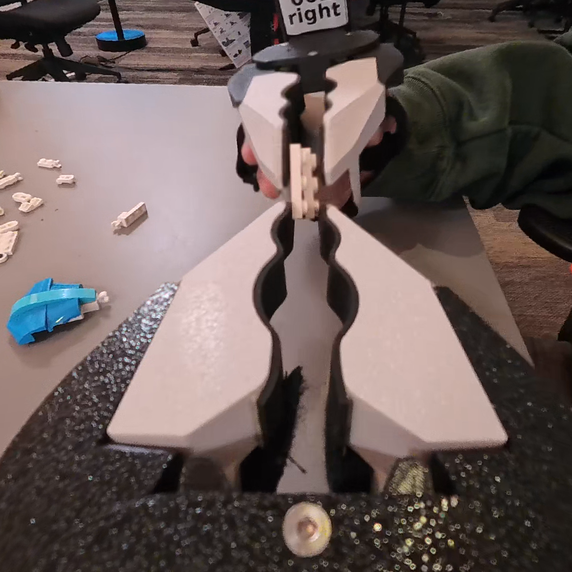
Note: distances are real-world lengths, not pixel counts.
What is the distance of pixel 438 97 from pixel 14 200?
341 mm

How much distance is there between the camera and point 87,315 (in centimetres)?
24.9

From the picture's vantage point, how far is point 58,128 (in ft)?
1.44

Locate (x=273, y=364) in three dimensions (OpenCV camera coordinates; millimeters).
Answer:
(-2, 14, 78)

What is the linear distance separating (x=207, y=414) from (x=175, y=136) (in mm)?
409

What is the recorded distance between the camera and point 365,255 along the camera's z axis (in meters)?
0.10

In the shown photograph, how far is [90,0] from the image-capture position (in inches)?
85.28

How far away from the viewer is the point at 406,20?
3.58 metres

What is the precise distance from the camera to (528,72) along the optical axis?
0.927 ft

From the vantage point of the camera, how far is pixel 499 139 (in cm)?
28.7

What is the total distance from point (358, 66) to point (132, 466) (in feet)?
0.63

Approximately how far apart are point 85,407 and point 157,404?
1.2 centimetres

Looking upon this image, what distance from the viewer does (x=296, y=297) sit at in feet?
0.83

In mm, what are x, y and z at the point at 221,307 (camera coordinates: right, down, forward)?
(-14, 4, 91)

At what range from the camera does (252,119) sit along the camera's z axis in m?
0.17

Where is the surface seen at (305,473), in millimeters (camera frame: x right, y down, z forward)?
(9, 79, 183)
